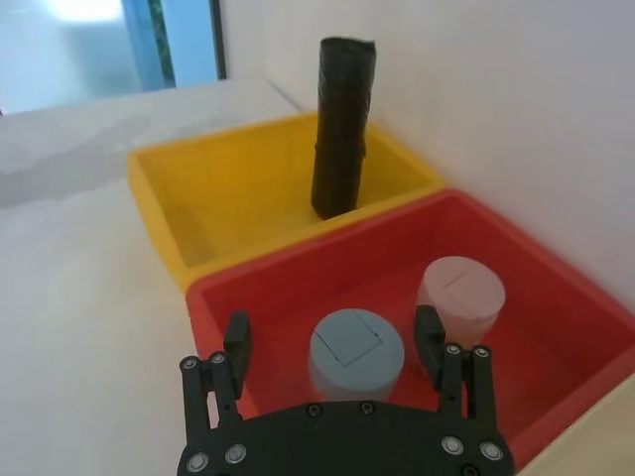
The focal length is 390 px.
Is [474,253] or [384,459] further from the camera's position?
[474,253]

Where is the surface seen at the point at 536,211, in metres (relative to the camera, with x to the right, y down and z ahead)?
(0.168, -0.021, 0.300)

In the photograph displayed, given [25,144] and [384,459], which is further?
[25,144]

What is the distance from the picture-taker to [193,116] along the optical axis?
549mm

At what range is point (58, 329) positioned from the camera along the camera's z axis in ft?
0.977

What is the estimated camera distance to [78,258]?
349mm

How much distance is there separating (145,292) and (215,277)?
0.109 m

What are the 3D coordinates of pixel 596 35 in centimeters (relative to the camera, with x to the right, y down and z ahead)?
(16.7, -12.2, 23.2)

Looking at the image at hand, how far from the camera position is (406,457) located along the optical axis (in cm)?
9.6

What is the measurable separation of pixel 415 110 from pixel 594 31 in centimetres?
16.6

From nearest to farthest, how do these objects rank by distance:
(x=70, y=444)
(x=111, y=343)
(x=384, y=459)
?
(x=384, y=459) → (x=70, y=444) → (x=111, y=343)

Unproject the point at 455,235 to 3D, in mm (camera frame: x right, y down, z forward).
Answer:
(115, -2, 329)

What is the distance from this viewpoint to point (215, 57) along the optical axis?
830mm

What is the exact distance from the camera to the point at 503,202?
1.060ft

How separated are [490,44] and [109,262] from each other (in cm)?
36.2

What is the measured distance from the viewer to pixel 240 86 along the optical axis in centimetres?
63.7

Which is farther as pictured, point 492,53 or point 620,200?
point 492,53

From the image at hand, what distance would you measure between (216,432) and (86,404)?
0.676 feet

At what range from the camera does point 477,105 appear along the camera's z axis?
31.8 centimetres

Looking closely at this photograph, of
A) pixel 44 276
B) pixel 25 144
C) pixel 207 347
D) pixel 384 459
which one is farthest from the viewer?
pixel 25 144

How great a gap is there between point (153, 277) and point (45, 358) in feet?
0.311

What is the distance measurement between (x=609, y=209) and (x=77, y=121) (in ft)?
1.970

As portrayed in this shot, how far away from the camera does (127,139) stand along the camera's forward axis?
19.48 inches
